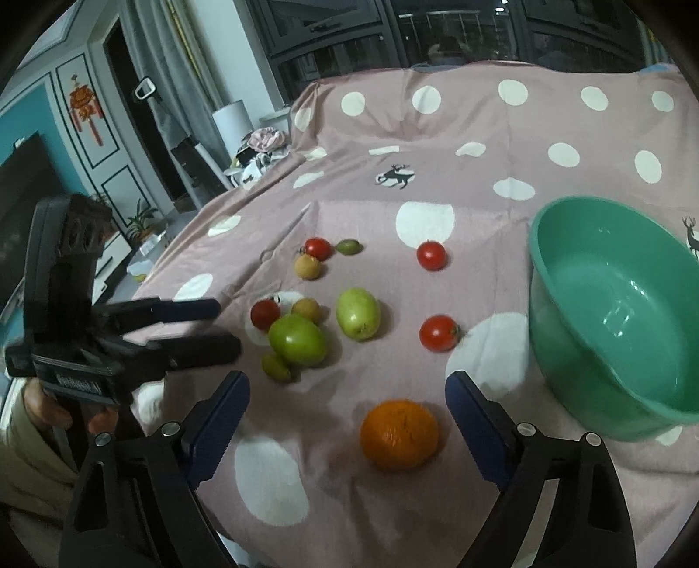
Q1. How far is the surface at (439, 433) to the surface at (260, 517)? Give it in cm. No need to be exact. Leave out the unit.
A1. 13

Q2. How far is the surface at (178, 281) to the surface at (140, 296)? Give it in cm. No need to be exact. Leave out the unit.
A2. 10

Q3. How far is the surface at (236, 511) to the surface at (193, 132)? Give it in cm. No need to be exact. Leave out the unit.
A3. 175

